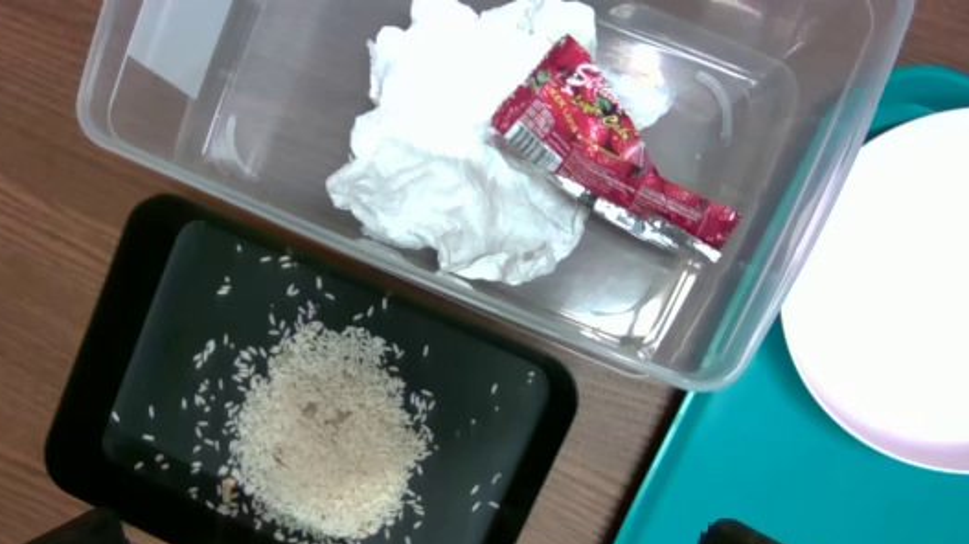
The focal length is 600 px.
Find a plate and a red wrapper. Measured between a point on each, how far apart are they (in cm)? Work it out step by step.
Plate: at (894, 304), depth ≈ 32.4 cm
Red wrapper: at (563, 122), depth ≈ 31.3 cm
Difference in the image plane ≈ 20.8 cm
Depth difference = 32.4 − 31.3 = 1.1 cm
Straight-line distance = √(difference in the image plane² + depth difference²) = √(20.8² + 1.1²) = 20.8 cm
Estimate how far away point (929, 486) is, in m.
0.329
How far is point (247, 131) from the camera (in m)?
0.364
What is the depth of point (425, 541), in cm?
36.6
